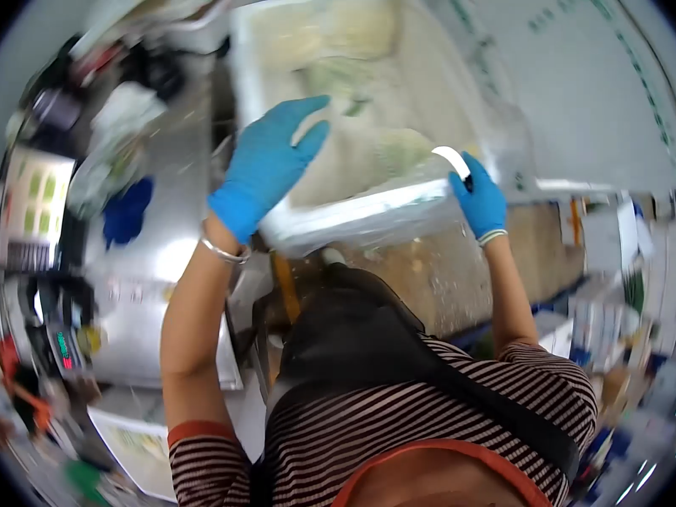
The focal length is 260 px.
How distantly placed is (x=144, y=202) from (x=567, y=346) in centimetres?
234.4

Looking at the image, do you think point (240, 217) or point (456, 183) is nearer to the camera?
point (240, 217)

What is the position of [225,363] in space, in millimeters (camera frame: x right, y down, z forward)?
(-328, 321, 659)

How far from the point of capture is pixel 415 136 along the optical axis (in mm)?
586

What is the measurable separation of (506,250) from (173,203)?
29.96 inches

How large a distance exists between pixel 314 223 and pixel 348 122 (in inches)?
15.34

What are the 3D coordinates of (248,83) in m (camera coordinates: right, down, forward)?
(-0.162, -0.306, 0.374)

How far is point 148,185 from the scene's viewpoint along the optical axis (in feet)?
1.887

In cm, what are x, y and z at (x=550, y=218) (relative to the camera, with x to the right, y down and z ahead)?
(168.8, -27.7, 154.4)

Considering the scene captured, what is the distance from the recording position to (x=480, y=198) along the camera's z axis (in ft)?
1.243

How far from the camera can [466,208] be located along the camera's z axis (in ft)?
1.281

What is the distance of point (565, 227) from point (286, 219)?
2.430 metres

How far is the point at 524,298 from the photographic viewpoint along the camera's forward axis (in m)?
0.355

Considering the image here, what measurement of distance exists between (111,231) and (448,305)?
1.811 meters

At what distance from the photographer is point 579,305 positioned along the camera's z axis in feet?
4.958

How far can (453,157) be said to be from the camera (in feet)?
1.256

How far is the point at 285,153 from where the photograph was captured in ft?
0.705

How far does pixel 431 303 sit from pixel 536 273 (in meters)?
0.866

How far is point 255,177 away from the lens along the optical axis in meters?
0.213
